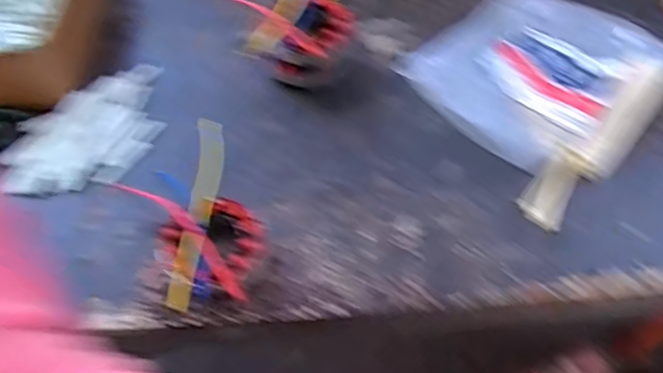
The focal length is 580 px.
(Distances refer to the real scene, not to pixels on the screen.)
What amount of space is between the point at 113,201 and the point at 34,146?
0.105 metres

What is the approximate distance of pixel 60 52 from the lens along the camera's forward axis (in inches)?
23.52

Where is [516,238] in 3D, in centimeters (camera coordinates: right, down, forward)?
(16.6, 4.7, 52.5)

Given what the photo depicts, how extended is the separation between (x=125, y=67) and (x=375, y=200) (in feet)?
1.102

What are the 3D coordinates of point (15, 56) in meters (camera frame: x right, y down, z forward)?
(-0.313, -0.128, 0.576)

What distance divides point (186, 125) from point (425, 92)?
25.2 cm

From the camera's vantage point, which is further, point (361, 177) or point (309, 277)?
point (361, 177)

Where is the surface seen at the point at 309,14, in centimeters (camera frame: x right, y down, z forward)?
(-2.3, -18.0, 61.8)

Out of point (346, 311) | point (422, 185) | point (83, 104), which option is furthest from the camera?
point (83, 104)

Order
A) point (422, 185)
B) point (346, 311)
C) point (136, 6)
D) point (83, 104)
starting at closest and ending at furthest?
point (346, 311), point (422, 185), point (83, 104), point (136, 6)

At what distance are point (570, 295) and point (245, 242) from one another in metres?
0.278

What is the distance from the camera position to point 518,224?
531mm

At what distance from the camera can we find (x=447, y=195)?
55.0 centimetres

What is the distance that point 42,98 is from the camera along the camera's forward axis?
633 mm

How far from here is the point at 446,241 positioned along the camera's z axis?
1.723 ft

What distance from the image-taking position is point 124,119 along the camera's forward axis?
621 millimetres

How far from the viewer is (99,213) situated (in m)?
0.569

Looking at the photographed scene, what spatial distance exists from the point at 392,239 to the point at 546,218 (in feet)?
0.457

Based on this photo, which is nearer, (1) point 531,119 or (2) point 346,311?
(2) point 346,311

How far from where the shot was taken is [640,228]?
0.519 metres

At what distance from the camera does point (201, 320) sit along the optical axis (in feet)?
1.616

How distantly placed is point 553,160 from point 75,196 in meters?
0.465
